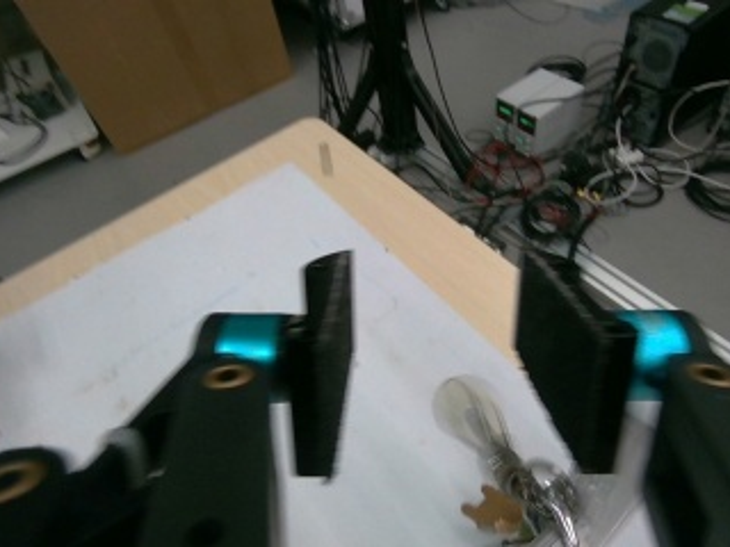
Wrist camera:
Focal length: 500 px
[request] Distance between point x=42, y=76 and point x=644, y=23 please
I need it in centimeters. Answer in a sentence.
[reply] The distance from point x=42, y=76 to point x=644, y=23 is 211.5 cm.
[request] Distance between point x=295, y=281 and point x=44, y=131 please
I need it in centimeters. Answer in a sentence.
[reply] The distance from point x=295, y=281 to point x=44, y=131 is 190.3 cm.
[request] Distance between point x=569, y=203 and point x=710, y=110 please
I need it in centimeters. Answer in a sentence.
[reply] The distance from point x=569, y=203 to point x=710, y=110 is 57.4 cm.
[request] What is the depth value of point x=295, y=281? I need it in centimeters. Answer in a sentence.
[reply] Seen from the camera, point x=295, y=281 lies at a depth of 46.9 cm.
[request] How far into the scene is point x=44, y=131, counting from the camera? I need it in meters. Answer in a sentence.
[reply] From where the picture was taken, point x=44, y=131 is about 1.896 m away.
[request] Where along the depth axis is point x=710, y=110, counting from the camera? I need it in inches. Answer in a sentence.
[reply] Seen from the camera, point x=710, y=110 lies at a depth of 55.1 in.
